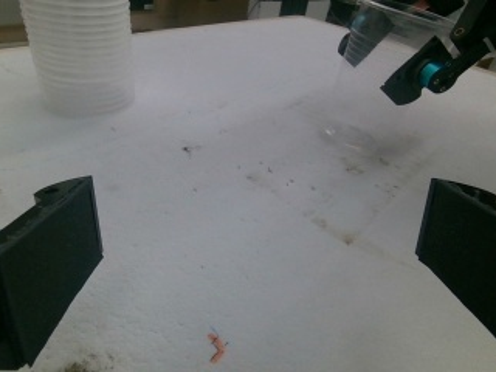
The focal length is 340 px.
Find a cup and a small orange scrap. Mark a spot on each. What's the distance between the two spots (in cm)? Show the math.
Cup: pixel (78, 28), depth ~ 21.4 cm
Small orange scrap: pixel (213, 337), depth ~ 13.1 cm
Offset in the image plane ~ 18.4 cm
Depth offset = 21.4 - 13.1 = 8.3 cm
Straight-line distance = sqrt(offset in the image plane**2 + depth offset**2) = sqrt(18.4**2 + 8.3**2) = 20.2 cm
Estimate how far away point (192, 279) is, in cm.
15.1
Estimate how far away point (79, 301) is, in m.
0.136
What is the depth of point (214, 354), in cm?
12.6
